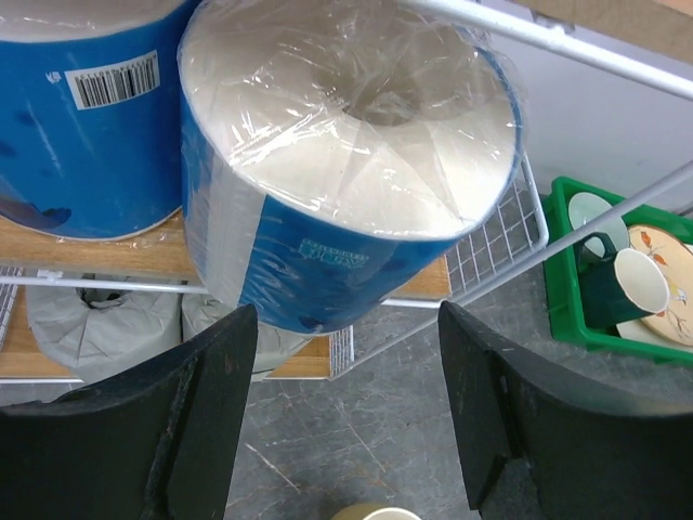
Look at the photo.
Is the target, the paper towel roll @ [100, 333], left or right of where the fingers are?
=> Should be left.
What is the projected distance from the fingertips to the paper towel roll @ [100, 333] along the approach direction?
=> Estimated 6.2 cm.
